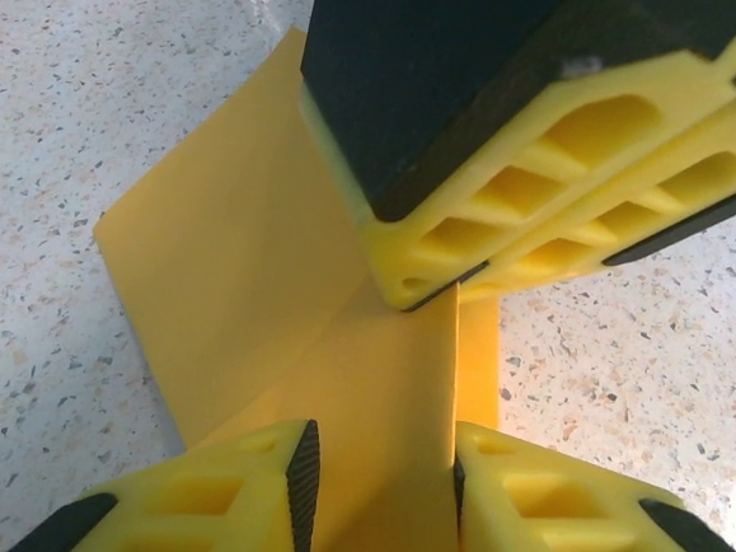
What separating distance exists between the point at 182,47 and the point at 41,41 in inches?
2.83

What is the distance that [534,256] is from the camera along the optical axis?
83mm

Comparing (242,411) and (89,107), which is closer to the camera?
(242,411)

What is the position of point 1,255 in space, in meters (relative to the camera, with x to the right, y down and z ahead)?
(-0.121, -0.007, 0.162)

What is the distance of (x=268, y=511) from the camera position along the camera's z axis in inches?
2.39

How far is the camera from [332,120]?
0.067 metres

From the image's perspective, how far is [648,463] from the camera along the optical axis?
11.9 cm

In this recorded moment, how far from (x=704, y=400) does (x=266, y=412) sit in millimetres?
111

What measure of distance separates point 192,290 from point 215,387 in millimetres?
30

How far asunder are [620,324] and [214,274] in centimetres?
11.5

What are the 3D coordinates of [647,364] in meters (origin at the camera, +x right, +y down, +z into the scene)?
(0.075, 0.024, 0.132)

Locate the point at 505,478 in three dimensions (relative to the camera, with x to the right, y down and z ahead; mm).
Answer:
(19, 28, 70)

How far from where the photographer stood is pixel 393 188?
0.055 metres

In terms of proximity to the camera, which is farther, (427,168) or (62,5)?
(62,5)

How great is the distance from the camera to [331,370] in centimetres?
10.4

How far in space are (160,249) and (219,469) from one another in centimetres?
9.6

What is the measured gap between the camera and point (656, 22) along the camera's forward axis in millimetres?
39

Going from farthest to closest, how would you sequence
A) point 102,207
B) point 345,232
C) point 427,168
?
point 102,207
point 345,232
point 427,168

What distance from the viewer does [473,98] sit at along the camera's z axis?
44 millimetres

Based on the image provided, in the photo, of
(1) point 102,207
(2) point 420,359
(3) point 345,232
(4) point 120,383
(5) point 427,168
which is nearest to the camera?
(5) point 427,168

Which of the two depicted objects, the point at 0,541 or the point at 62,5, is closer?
the point at 0,541

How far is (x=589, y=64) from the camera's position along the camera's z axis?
0.137 ft

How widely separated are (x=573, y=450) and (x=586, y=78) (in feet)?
0.340
